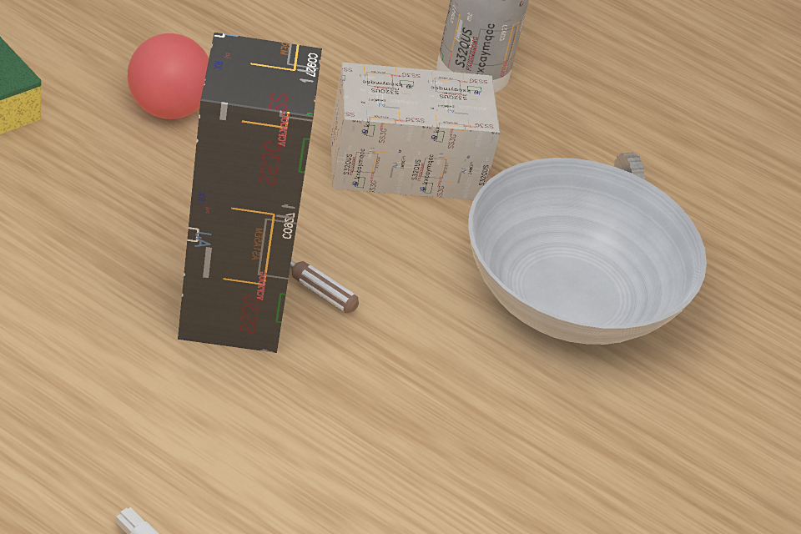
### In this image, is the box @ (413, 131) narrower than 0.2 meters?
Yes.

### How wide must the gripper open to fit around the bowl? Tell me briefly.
Close to 0.17 meters.

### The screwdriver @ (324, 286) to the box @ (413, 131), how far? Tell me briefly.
That's roughly 0.14 meters.

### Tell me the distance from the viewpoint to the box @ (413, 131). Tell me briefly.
Its depth is about 1.33 meters.

